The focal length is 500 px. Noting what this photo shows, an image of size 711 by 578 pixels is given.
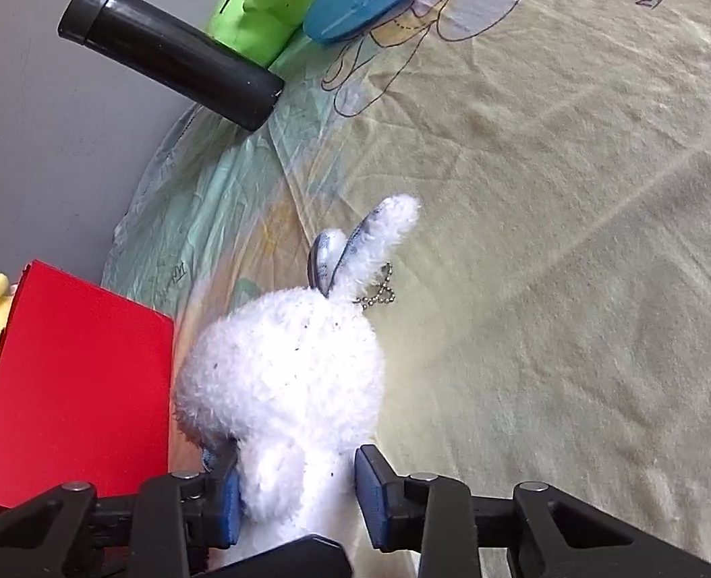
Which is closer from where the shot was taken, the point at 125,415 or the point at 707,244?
the point at 707,244

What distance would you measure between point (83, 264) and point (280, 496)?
2.979 feet

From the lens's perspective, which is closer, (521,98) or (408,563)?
(408,563)

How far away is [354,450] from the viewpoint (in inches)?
5.25

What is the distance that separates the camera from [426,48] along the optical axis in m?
0.28

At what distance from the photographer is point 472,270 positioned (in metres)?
0.19

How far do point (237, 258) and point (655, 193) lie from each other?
0.28 meters

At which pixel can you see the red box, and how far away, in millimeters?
(77,392), 293 millimeters

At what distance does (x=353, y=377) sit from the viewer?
0.14m

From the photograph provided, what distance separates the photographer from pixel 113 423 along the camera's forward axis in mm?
300

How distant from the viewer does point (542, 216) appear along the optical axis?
6.78 inches

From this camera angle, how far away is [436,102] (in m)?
0.25

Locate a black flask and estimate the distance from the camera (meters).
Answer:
(171, 54), 0.375 meters

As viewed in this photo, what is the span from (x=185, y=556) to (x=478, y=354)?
0.13 metres

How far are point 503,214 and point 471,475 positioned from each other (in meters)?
0.10

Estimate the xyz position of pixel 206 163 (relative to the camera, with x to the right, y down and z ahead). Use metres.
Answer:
(-0.152, -0.133, 0.499)

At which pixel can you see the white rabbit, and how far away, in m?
(286, 378), 0.135 m

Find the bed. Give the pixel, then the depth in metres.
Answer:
(610,230), 0.149 metres

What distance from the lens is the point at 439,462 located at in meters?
0.16

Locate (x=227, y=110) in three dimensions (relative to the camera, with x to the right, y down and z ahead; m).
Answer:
(-0.111, -0.163, 0.425)

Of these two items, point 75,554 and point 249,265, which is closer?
point 75,554
